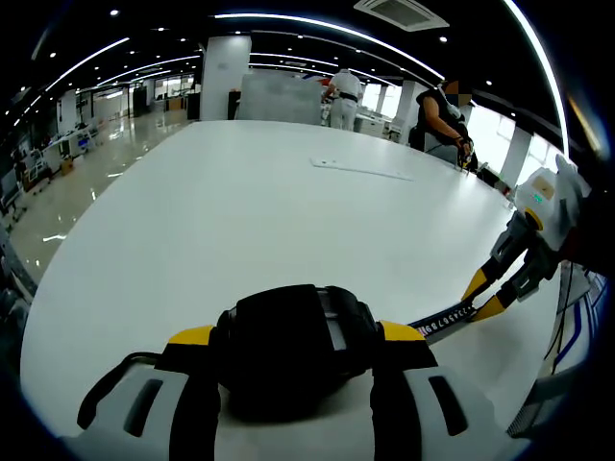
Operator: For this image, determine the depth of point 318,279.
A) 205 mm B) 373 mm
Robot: A) 205 mm
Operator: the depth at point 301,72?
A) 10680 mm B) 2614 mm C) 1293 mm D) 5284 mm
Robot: D) 5284 mm
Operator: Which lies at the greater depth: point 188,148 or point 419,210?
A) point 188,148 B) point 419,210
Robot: A) point 188,148
